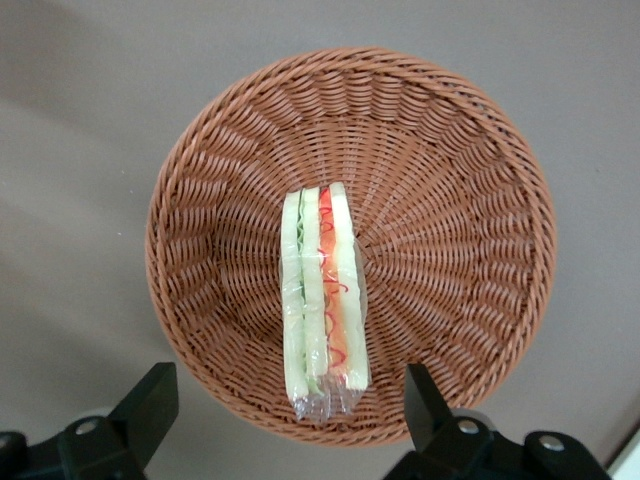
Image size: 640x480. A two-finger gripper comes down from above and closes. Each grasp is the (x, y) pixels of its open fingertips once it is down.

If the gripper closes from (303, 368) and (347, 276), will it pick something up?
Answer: No

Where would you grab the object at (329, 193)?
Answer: [[271, 319], [378, 327]]

